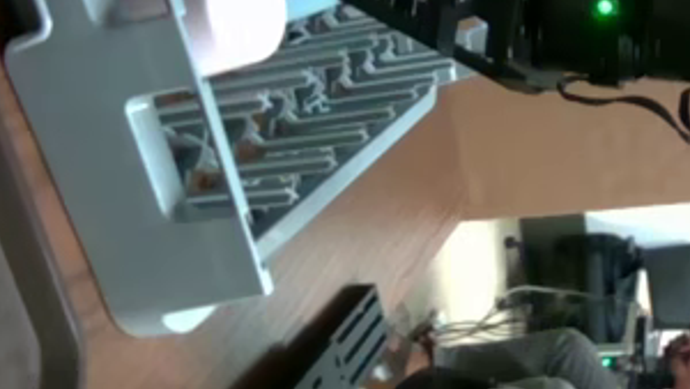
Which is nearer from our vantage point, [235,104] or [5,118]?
[5,118]

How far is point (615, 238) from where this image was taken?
327.7cm

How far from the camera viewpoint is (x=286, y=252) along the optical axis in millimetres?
587

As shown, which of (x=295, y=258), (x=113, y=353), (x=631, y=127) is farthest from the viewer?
(x=631, y=127)

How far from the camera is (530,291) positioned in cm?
331.1

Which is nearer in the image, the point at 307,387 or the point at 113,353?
the point at 113,353

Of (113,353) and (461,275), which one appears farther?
(461,275)

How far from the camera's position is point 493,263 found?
11.155 ft

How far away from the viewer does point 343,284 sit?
0.66 m

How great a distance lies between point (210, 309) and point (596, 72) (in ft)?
0.85

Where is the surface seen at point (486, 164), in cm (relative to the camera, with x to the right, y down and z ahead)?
(18.7, -3.9, 97.2)

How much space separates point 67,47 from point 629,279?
10.322 feet

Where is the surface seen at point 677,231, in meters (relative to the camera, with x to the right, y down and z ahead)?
(1.494, 0.161, 3.203)

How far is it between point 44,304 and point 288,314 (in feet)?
0.77

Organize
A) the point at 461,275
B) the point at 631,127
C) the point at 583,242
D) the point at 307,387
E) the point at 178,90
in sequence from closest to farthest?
the point at 178,90 < the point at 307,387 < the point at 631,127 < the point at 461,275 < the point at 583,242

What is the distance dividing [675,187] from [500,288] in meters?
2.59

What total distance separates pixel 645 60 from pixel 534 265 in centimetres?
315.0

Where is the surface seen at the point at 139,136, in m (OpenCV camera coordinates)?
(-0.096, -0.026, 0.372)

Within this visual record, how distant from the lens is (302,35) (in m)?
0.61

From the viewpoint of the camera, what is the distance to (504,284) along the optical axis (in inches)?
134.19

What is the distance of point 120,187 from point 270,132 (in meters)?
0.18

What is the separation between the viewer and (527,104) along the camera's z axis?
91.8 cm

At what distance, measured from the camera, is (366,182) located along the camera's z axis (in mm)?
723
